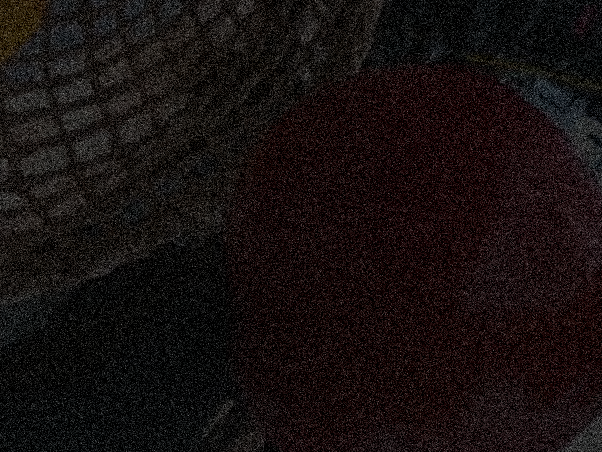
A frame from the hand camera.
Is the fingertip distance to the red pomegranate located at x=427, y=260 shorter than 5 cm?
Yes

